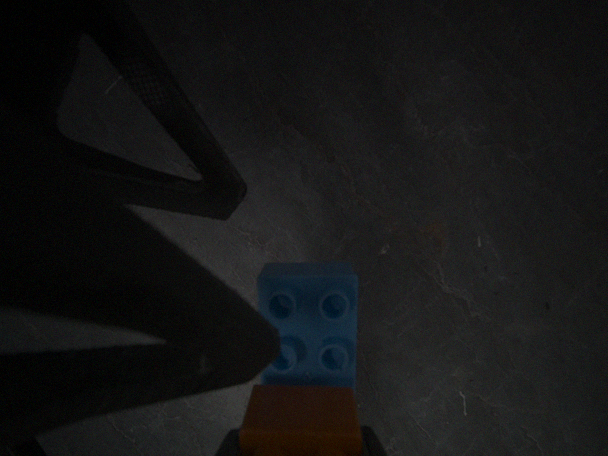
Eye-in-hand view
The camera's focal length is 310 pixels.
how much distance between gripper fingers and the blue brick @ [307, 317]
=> Measured at the fingertips, my distance to the blue brick @ [307, 317] is 3.6 cm.
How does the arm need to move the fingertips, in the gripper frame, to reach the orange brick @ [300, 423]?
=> The TCP reaches the orange brick @ [300, 423] after a tool-frame translation of 0.0 cm left, 1.6 cm up and 0.6 cm back.
